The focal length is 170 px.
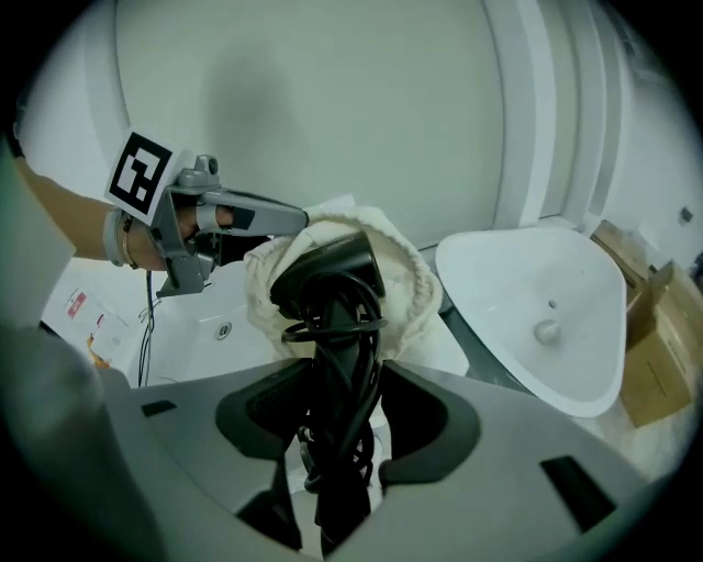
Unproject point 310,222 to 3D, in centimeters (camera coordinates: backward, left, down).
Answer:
(-16.7, 4.3, -6.1)

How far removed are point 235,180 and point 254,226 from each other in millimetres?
563

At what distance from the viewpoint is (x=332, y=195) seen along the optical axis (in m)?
0.585

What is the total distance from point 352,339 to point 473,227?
1.008 meters

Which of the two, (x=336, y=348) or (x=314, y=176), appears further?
(x=314, y=176)

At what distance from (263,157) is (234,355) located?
63.1 cm

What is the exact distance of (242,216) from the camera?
12.7 cm

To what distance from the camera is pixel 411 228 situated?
72.6 centimetres

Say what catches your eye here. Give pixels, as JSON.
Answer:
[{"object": "cream bag", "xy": [415, 289]}]

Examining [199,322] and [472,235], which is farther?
[472,235]

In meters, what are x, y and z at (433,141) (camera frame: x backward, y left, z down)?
(-0.488, -0.316, -0.532)

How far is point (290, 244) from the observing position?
158 millimetres

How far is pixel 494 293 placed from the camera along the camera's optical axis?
0.691 m

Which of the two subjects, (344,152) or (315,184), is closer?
(344,152)

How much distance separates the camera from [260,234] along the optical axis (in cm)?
14.3

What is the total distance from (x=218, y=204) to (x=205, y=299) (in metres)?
0.491

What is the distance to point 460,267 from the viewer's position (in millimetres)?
547

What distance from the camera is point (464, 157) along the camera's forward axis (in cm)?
53.3
